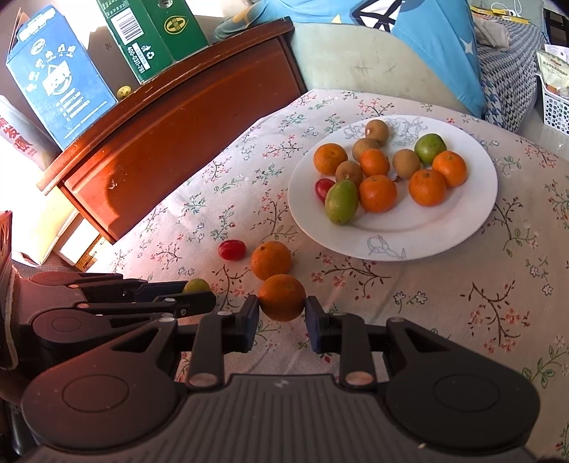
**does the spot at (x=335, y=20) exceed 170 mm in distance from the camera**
Yes.

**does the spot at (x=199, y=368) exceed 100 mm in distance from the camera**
No.

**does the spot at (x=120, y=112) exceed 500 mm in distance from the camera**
No.

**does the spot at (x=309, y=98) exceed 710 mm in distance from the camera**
No.

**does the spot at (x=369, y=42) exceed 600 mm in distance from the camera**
No.

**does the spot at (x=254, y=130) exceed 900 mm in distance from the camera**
No.

